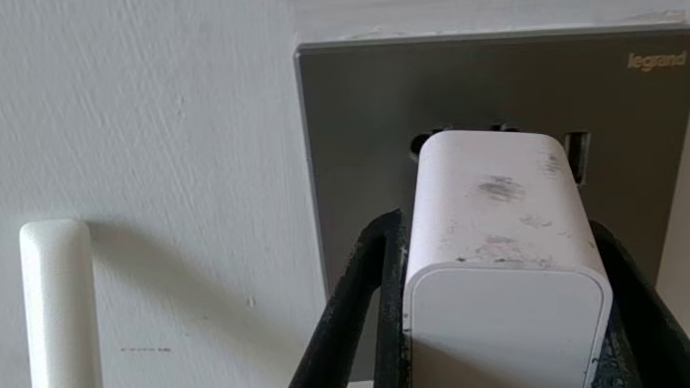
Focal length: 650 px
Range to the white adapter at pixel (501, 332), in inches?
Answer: It's roughly 3.6in from the lens.
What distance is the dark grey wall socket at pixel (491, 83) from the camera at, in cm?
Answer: I'd estimate 13.8cm.
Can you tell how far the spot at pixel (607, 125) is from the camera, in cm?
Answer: Close to 14.1cm.
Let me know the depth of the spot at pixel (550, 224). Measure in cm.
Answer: 9.7cm or so.
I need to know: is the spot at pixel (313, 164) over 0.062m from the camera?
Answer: Yes
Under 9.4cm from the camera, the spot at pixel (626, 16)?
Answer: No
